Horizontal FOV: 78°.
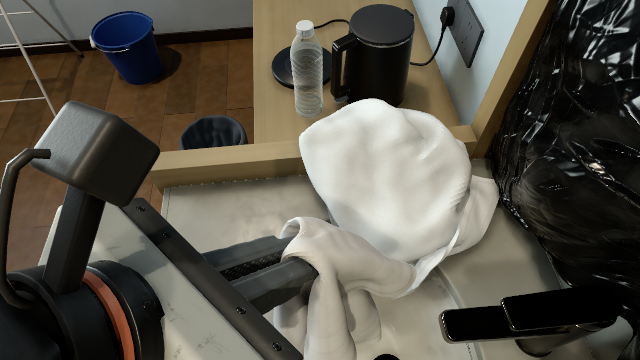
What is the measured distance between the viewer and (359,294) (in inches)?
15.96

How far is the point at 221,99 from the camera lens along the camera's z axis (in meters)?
1.97

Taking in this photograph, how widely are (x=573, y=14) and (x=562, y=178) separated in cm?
17.9

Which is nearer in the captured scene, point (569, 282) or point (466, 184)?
point (569, 282)

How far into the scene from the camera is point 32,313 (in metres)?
0.13

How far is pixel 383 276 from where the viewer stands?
338 mm

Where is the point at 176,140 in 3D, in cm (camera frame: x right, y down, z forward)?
(-66.7, -18.4, 182.6)

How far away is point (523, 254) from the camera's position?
0.61 meters

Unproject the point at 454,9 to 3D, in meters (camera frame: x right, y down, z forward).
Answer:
(0.279, -0.354, 0.815)

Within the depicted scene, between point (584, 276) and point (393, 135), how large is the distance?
1.038ft

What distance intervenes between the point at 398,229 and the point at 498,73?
0.28 m

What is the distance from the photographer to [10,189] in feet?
0.35

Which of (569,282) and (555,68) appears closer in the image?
(555,68)

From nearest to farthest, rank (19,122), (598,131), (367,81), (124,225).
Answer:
(124,225) → (598,131) → (367,81) → (19,122)

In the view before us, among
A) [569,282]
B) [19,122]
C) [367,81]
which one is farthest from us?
[19,122]

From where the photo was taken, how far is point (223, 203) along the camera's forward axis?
0.67 meters

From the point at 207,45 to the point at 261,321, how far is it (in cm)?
226.3

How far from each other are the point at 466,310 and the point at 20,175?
6.465 feet

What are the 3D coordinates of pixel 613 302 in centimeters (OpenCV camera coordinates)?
(30.3, 12.7, 40.6)

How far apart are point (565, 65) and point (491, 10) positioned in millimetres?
286

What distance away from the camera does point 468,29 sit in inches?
29.92

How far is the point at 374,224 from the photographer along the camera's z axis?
608 mm

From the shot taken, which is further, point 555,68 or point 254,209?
point 254,209
